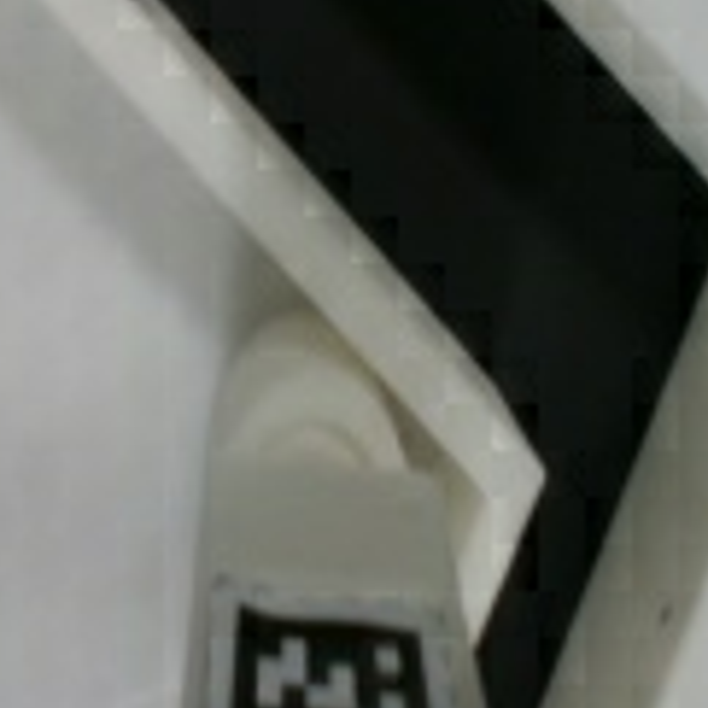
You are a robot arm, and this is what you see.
Determine whether the spot at pixel [236, 617] is located at a distance greater than 5.5 centimetres from the camera. Write 1 for yes and 0 for no. -> 1
At what distance from the camera does the spot at pixel [96, 184] appear? Use centimeters. Roughly is fine. Write numbers in words. -> fifteen centimetres
How far into the scene is the spot at pixel [588, 558], counting from the camera? Use centimeters. Roughly is fine. Write numbers in words. -> seventeen centimetres
From the viewpoint of this shot, is the spot at pixel [102, 394] under 30 centimetres away? Write 1 for yes and 0 for no. -> 1
